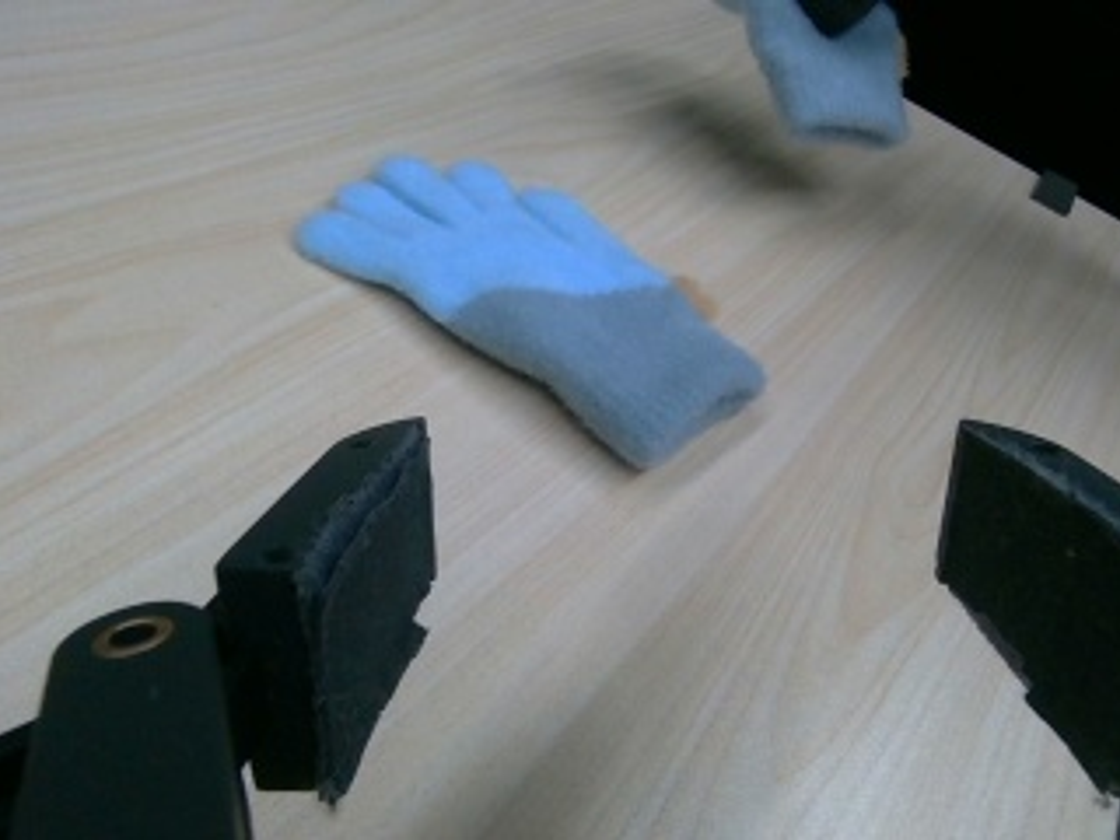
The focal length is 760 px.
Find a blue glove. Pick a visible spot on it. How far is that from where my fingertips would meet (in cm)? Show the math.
Where the fingertips would meet: pixel (688, 470), depth ~ 11.4 cm
Blue glove: pixel (502, 257), depth ~ 21.8 cm
Ahead = object depth - fingertip depth = 21.8 - 11.4 = 10.4 cm
Right of the fingertips ~ -4.4 cm
Down from the fingertips ~ -5.4 cm
Distance = sqrt(ahead**2 + right**2 + down**2) = sqrt(10.4**2 + (-4.4)**2 + (-5.4)**2) = 12.5 cm
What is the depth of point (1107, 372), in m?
0.296
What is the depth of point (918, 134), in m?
0.405
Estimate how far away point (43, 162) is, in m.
0.207
